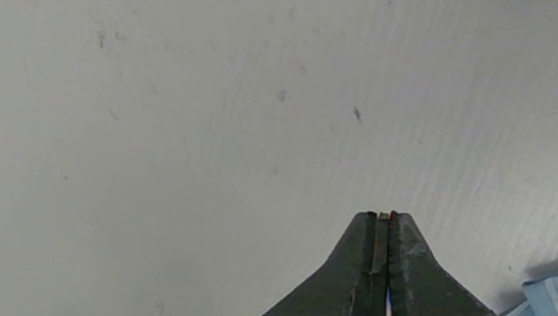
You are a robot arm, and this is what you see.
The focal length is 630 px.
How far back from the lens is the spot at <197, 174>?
31.7 centimeters
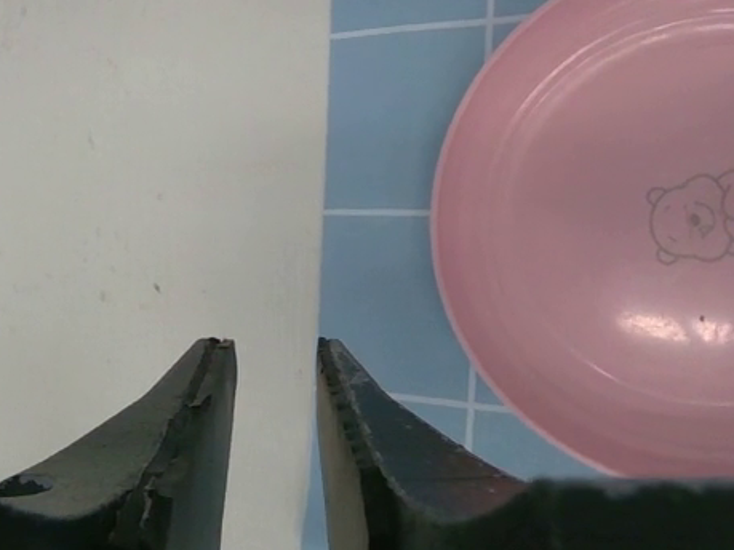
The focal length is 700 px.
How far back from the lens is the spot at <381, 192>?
31.9 centimeters
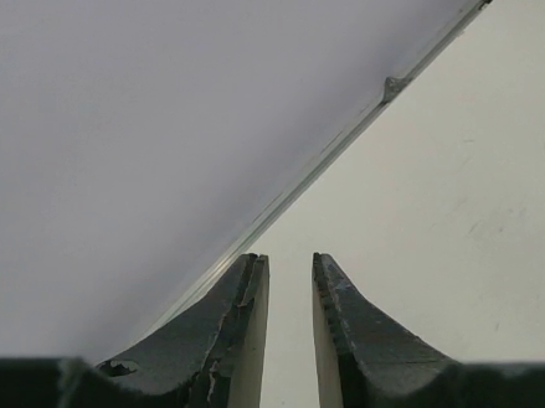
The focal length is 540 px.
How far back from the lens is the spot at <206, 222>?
62.7 centimeters
